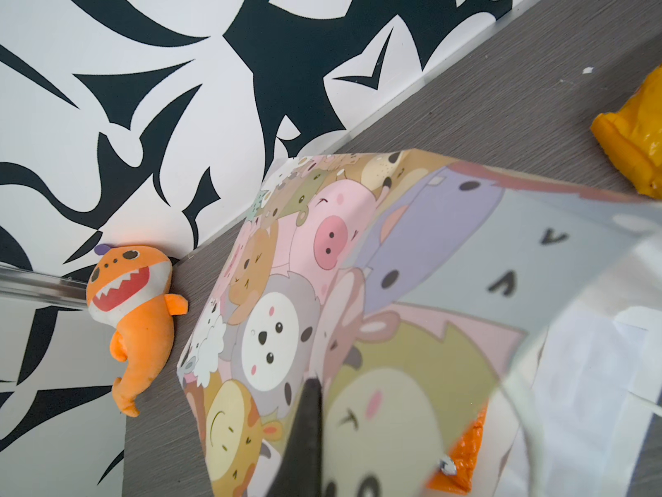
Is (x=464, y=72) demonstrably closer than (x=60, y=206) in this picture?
Yes

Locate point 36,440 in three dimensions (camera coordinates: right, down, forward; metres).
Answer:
(-0.419, 0.254, 0.389)

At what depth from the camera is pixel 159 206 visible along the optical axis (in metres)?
0.417

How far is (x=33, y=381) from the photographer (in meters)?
0.410

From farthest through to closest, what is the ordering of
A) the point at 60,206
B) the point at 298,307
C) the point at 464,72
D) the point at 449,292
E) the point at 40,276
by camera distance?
the point at 40,276
the point at 60,206
the point at 464,72
the point at 298,307
the point at 449,292

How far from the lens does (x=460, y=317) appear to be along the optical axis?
0.060m

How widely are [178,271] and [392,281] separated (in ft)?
1.618

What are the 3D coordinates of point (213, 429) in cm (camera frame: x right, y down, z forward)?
(-6.9, 9.8, 16.4)

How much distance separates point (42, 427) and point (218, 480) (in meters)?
0.460

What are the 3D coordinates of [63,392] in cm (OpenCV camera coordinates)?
(-42.6, 21.3, 43.4)

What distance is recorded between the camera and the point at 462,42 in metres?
0.360

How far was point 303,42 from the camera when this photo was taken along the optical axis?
0.306 meters

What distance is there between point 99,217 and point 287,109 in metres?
0.316

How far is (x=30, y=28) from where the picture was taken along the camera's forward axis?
227 millimetres

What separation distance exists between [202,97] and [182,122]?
0.134 feet

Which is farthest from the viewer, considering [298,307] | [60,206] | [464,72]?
[60,206]

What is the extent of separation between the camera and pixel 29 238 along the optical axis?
38.8 cm

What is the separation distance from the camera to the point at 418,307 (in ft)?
0.221

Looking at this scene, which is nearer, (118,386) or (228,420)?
(228,420)

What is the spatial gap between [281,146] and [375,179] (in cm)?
29.9

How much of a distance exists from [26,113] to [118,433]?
1.557ft

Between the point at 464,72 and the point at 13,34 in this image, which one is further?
the point at 464,72

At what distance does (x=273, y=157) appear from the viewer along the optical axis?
0.412 meters
